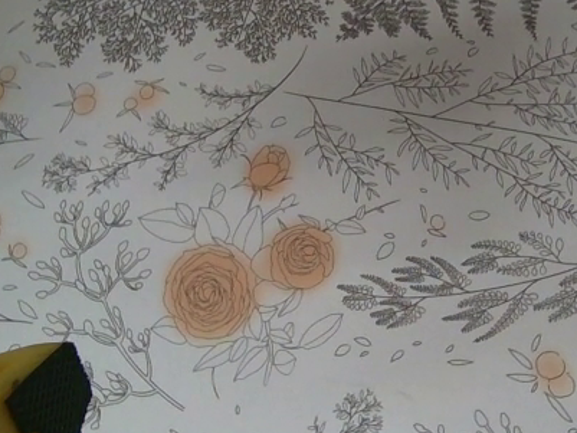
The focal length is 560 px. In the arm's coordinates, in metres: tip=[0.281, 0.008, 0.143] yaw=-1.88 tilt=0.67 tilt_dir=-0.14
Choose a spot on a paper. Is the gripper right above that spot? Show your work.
Paper: at (354, 120)
Going straight down, the gripper lands at: (402, 316)
Offset right in the image ≈ -0.017 m
Offset up in the image ≈ 0.080 m
Image right, in the arm's axes = (cos(yaw), sin(yaw)) = (cos(-1.88), sin(-1.88)) = (-0.304, -0.953)
Image up, in the arm's axes = (-sin(yaw), cos(yaw)) = (0.953, -0.304)
Move = offset right * image right + offset up * image up = -0.017 * (-0.304, -0.953) + 0.080 * (0.953, -0.304) = (0.081, -0.008) m
Goal = tip + move = (0.281, 0.008) + (0.081, -0.008) = (0.362, 0.000) m
Length of the move = sqrt(0.081^2 + (-0.008)^2) = 0.081 m
Lined up (within 0.02 m)? 0.081 >= 0.02, so no
